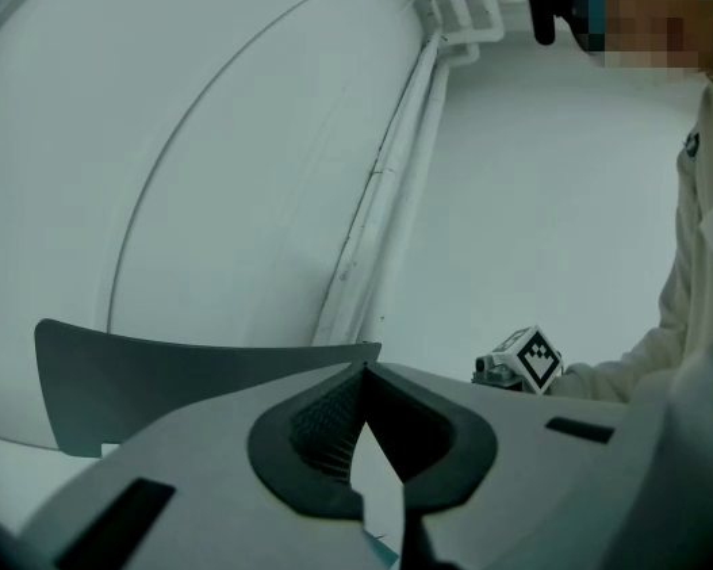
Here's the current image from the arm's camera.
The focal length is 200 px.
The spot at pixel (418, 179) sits 0.782 metres from the camera.
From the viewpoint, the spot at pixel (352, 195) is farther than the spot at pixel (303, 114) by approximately 0.220 metres.
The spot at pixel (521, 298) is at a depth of 0.699 metres.
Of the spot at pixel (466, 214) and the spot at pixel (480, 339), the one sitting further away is the spot at pixel (466, 214).
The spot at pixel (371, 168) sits 0.655 metres from the camera.
